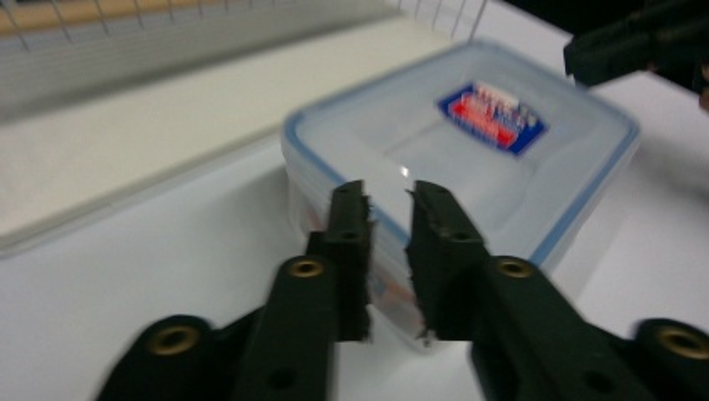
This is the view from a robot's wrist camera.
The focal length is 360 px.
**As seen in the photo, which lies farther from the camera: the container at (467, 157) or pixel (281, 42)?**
pixel (281, 42)

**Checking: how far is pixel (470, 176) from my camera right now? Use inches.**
approx. 6.1in

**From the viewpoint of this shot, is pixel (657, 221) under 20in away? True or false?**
true

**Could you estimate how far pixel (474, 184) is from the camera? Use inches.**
approx. 6.0in

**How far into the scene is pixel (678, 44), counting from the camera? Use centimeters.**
approx. 21.4cm

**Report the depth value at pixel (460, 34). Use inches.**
approx. 16.4in

